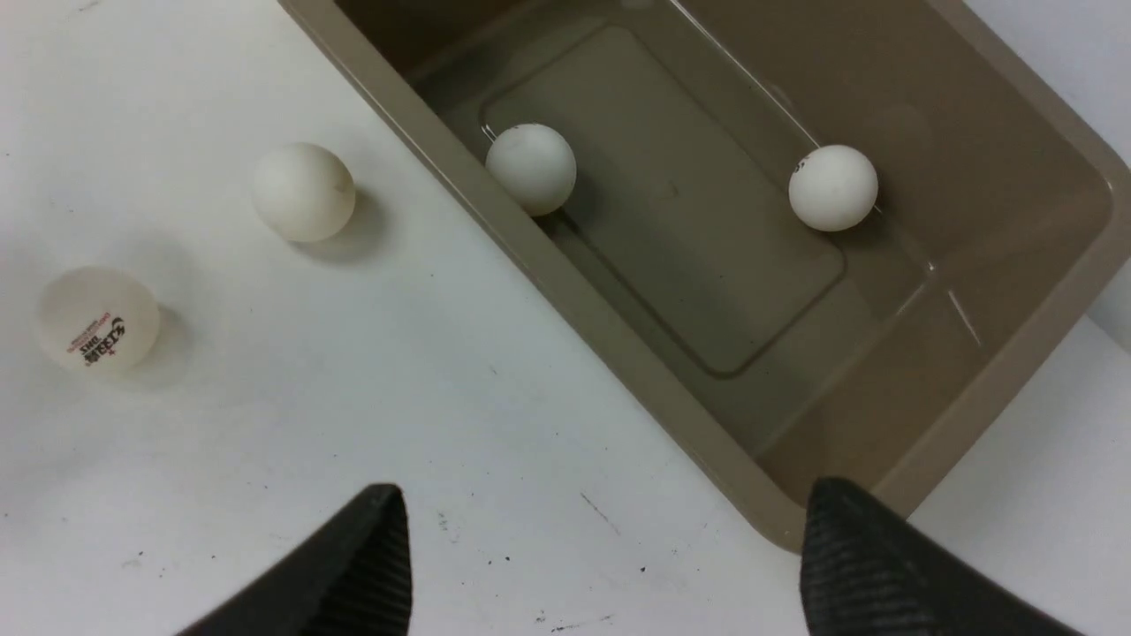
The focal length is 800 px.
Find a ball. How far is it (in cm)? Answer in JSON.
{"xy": [304, 193], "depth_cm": 31.2}
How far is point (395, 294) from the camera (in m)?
0.346
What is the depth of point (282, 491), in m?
0.310
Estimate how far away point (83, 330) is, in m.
0.307
